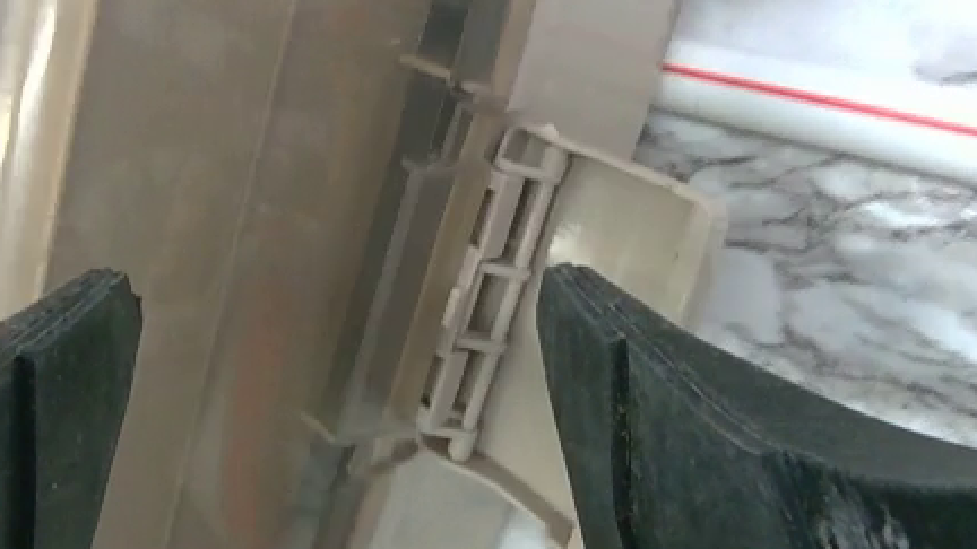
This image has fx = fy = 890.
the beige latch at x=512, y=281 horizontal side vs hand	right
